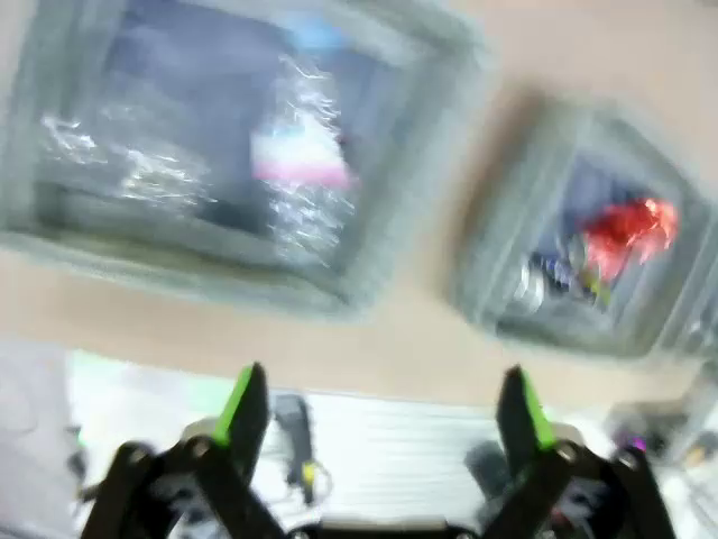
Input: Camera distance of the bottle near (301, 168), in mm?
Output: approx. 296mm
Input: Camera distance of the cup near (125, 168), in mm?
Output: approx. 261mm
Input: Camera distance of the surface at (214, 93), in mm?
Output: approx. 258mm
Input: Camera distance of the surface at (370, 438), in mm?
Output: approx. 641mm
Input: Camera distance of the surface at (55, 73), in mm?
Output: approx. 199mm
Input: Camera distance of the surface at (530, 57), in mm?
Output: approx. 302mm
